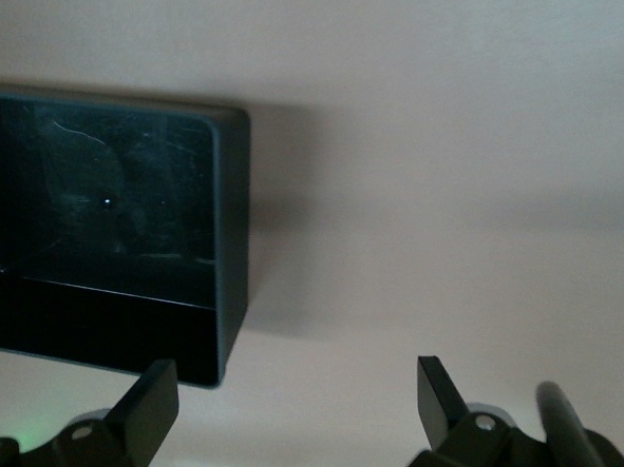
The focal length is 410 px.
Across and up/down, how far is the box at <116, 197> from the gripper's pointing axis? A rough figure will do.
left: 19 cm, then up: 5 cm
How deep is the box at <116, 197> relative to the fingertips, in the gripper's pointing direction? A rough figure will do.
approximately 25 cm
